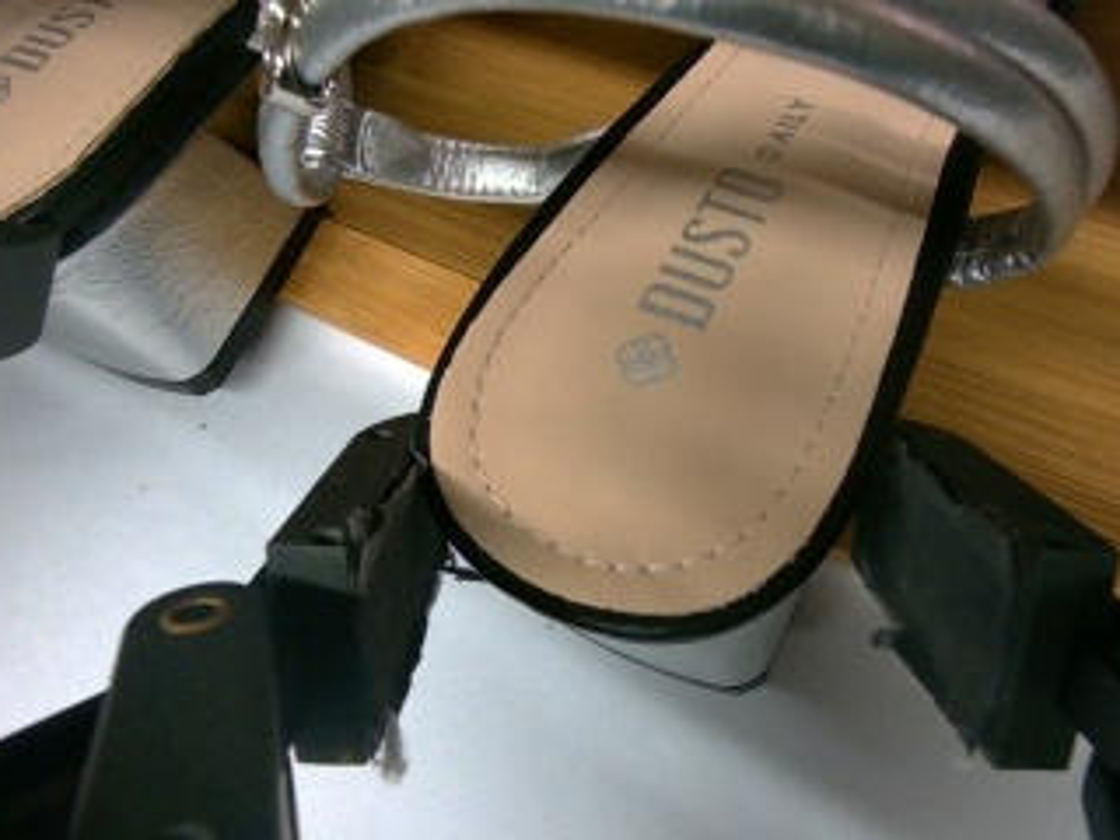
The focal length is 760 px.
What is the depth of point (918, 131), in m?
0.110
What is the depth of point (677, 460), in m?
0.092
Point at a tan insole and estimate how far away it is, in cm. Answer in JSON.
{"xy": [652, 397], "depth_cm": 9.6}
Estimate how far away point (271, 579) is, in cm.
6.9
